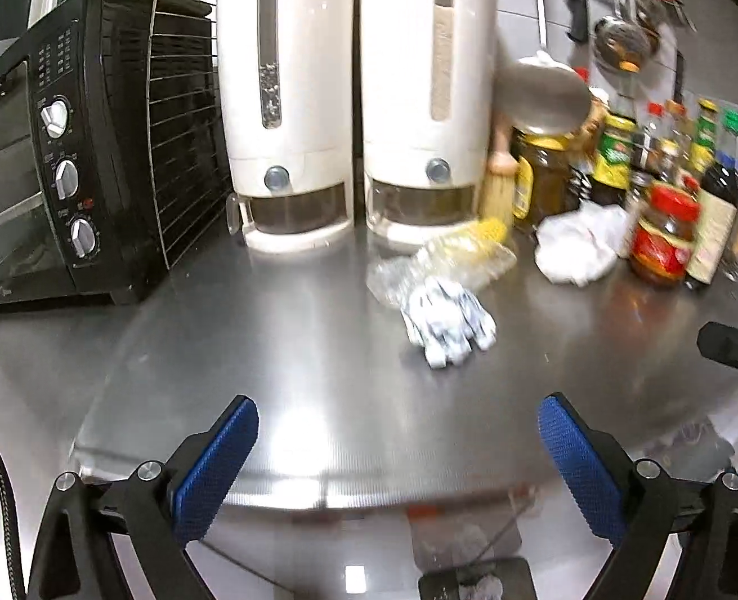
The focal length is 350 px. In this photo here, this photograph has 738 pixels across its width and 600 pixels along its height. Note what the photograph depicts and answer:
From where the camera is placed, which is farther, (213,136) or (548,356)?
(213,136)

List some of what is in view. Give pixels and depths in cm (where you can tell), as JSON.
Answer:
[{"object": "crumpled white tissue", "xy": [578, 253], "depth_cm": 30.4}, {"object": "crumpled foil ball", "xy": [448, 320], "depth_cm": 22.2}, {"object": "steel counter", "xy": [299, 365], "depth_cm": 25.0}, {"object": "black toaster oven", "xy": [52, 163]}]

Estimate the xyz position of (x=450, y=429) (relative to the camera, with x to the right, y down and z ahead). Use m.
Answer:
(0.049, 0.080, 0.199)

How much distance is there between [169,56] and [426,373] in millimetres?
421

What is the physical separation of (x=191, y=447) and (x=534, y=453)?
0.607 ft

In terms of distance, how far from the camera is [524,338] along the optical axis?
0.858 ft

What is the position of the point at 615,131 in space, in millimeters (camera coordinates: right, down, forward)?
(281, -199, 293)

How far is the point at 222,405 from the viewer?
0.219 meters

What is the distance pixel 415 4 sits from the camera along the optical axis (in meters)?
0.248

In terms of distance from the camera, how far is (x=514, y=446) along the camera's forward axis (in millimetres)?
182

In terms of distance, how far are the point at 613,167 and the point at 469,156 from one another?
0.178 m

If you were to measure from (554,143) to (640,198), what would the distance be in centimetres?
13.4

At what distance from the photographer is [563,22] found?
14.21 inches

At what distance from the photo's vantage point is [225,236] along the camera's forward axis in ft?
1.485

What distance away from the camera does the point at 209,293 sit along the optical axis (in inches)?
13.28

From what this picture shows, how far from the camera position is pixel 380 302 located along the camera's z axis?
1.022ft

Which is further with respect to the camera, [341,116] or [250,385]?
[341,116]

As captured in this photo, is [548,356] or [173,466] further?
[548,356]
